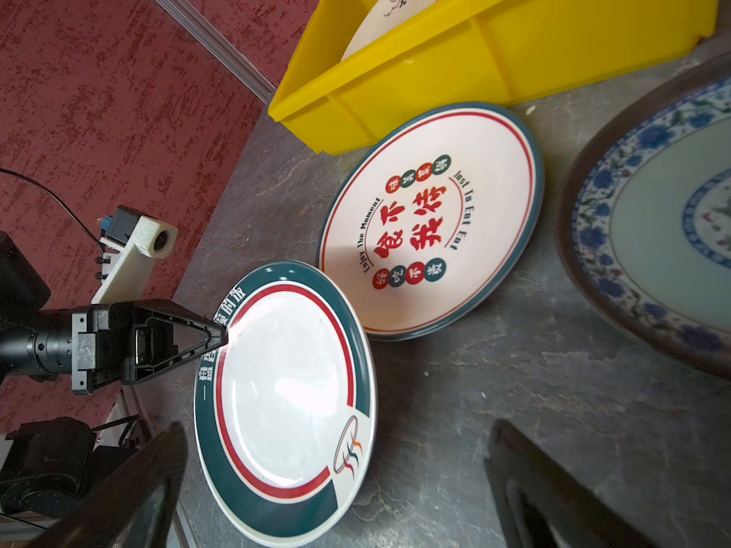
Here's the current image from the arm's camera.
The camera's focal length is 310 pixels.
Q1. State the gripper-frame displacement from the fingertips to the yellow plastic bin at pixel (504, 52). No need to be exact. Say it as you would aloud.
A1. Right one hundred twenty millimetres / up one hundred sixteen millimetres / forward one hundred eighty-six millimetres

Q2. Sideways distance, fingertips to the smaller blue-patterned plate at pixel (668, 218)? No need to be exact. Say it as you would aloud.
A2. Right one hundred sixty-nine millimetres

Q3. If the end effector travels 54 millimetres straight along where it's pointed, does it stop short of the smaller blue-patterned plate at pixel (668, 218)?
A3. Yes

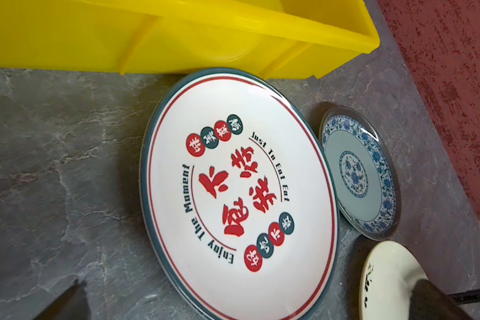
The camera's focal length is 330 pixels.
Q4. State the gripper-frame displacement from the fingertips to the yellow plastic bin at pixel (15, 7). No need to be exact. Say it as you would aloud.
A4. Left one hundred nine millimetres / up sixty millimetres / forward ninety-nine millimetres

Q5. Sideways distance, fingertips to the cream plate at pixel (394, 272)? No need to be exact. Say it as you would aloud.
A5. Right one hundred sixty-four millimetres

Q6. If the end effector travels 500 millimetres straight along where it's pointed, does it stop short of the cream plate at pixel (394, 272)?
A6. No

